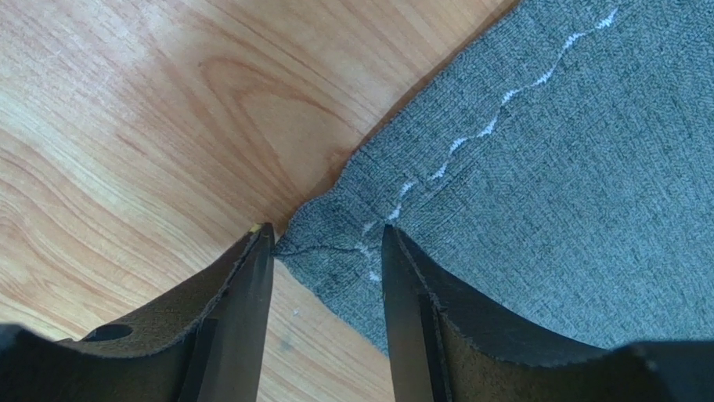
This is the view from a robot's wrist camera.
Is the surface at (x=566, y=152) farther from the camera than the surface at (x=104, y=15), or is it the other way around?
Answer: The surface at (x=566, y=152).
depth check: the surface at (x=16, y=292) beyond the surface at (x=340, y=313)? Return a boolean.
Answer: False
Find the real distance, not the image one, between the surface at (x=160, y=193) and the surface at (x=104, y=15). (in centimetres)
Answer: 4.9 centimetres.
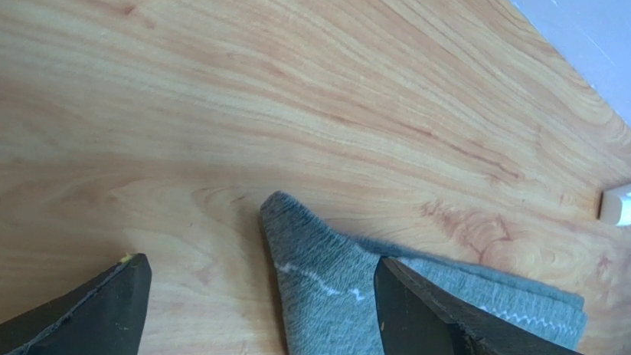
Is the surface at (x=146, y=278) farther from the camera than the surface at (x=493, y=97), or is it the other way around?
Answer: The surface at (x=493, y=97).
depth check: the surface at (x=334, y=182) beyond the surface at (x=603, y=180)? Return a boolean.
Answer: False
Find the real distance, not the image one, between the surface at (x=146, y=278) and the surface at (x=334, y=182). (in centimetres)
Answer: 9.4 centimetres.
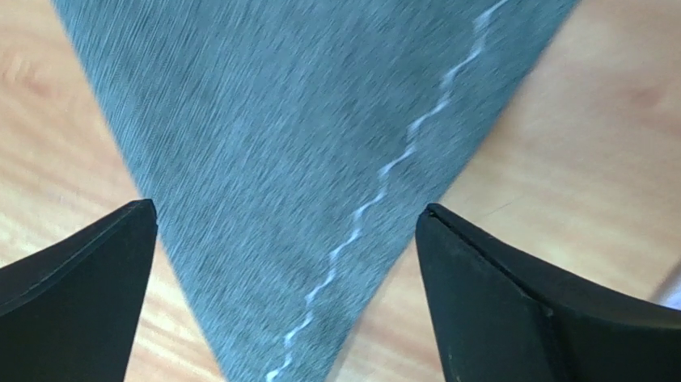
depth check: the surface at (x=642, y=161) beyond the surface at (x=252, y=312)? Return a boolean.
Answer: False
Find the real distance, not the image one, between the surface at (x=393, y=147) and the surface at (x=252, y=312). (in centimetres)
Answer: 10.4 centimetres.
